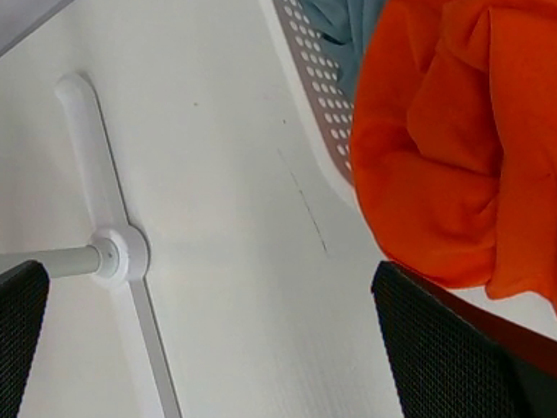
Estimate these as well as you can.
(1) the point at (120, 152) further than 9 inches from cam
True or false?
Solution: true
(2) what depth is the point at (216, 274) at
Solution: 19.1 inches
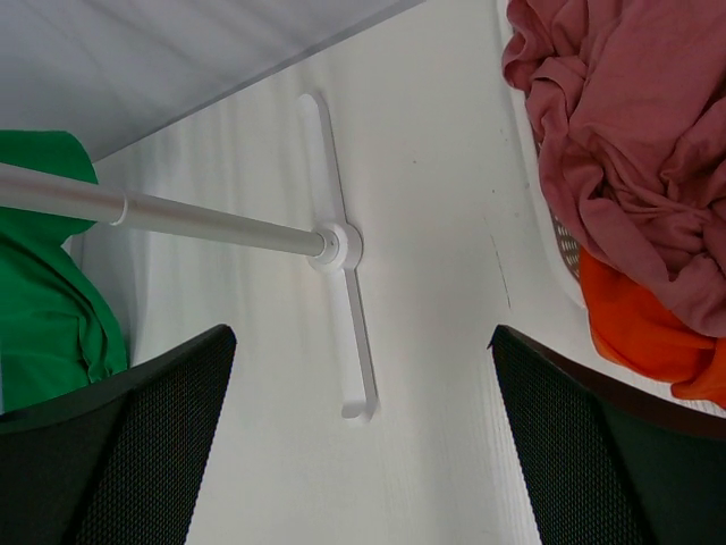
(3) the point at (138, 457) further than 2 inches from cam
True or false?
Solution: true
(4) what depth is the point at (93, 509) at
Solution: 2.9 inches
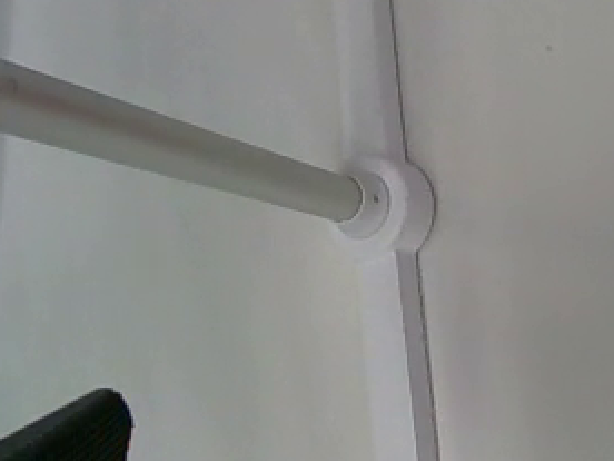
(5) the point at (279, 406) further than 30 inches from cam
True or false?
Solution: false
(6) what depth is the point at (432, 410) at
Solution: 18.2 inches
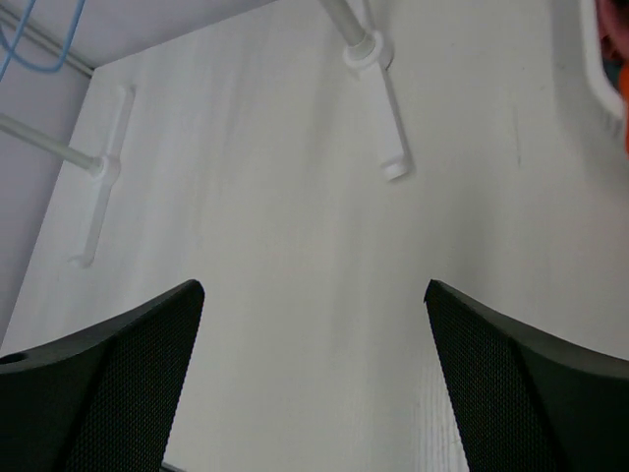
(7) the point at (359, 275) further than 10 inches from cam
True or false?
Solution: true
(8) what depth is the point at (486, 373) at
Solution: 3.8 inches
